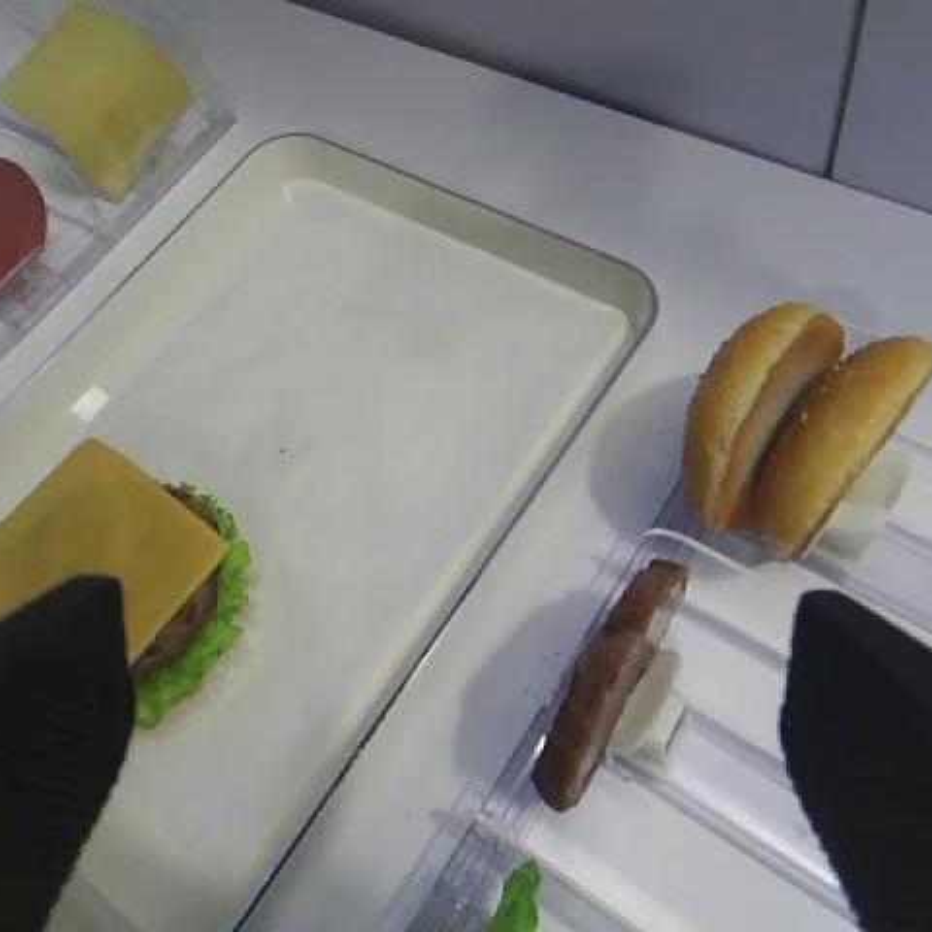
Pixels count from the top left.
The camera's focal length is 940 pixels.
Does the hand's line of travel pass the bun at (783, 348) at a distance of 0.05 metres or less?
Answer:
No
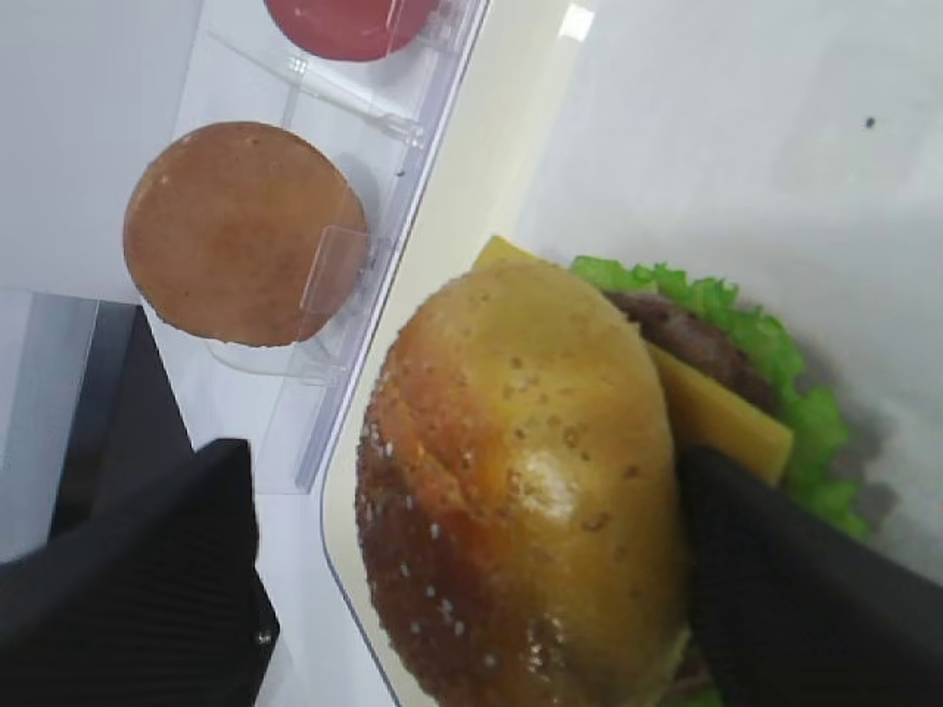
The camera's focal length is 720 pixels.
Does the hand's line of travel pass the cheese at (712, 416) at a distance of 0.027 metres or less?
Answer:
No
